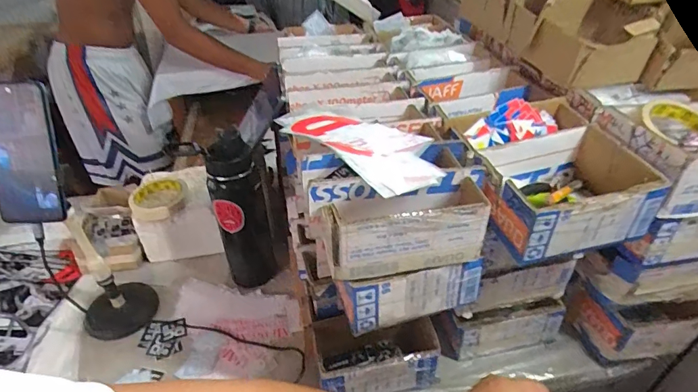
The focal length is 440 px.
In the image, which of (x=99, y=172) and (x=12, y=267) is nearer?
(x=12, y=267)

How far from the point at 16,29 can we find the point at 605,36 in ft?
8.950

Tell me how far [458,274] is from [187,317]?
1.520 feet

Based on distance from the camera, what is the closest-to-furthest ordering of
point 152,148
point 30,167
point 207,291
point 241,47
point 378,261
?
1. point 378,261
2. point 30,167
3. point 207,291
4. point 152,148
5. point 241,47

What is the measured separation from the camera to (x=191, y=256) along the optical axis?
32.89 inches

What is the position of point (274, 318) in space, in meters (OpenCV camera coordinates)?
(-0.120, 0.197, 0.706)

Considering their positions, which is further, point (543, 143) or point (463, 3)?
point (463, 3)

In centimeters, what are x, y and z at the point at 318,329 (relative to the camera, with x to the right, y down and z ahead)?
(-4.2, 18.1, 59.6)

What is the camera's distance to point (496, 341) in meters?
0.623

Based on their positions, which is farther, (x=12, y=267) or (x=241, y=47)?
(x=241, y=47)

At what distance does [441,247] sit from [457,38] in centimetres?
49.3

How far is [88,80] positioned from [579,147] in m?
1.366

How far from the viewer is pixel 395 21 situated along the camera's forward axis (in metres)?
0.844

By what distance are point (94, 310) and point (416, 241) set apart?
22.49 inches

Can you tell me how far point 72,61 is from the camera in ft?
4.297

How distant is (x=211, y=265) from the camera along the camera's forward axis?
845 mm

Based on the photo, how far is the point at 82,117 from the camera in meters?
1.412

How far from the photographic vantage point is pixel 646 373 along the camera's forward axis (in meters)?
0.633

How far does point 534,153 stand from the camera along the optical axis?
0.525 meters

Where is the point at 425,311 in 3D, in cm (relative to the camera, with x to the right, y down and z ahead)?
(8.4, 12.8, 48.6)

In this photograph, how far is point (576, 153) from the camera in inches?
21.79

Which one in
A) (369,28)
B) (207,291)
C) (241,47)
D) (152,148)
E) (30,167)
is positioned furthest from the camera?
(241,47)

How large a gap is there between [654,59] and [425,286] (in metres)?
0.418
